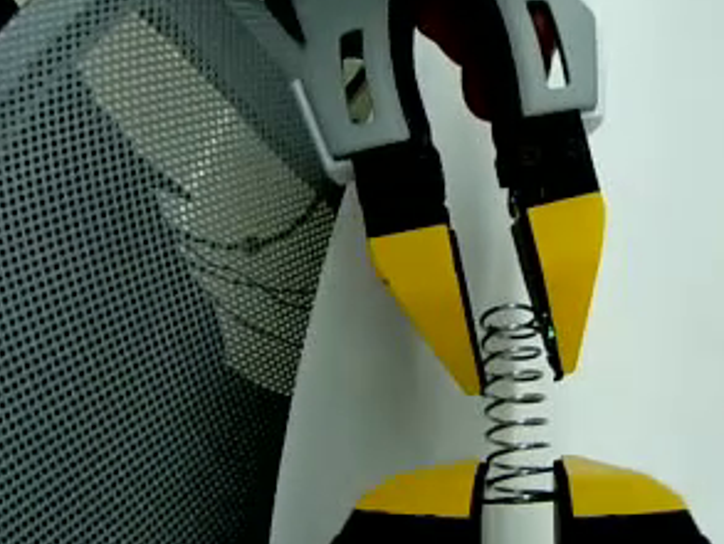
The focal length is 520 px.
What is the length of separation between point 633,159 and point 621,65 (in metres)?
0.074

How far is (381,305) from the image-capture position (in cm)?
23.3

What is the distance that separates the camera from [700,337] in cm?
19.2

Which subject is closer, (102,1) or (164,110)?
(102,1)

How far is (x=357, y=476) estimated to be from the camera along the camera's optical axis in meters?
0.204

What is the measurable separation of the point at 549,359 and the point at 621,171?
15.4cm

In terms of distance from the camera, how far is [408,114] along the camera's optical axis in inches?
5.02

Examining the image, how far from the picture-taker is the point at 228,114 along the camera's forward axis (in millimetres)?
230

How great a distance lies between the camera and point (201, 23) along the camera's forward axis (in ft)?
0.671

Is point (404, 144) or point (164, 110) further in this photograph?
point (164, 110)

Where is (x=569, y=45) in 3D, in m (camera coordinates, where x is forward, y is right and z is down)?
(0.118, 0.051, -0.059)

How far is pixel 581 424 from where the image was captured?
191mm

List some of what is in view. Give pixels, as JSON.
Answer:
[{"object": "mesh chair", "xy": [92, 248]}, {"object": "spring", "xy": [515, 394]}]

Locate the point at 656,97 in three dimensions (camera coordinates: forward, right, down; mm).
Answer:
(250, 164, -100)

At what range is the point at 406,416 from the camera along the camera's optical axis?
0.210 meters

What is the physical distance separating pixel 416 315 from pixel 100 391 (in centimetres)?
14.0

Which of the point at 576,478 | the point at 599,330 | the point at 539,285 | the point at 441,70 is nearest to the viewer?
the point at 576,478

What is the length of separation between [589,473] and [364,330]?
0.462 ft
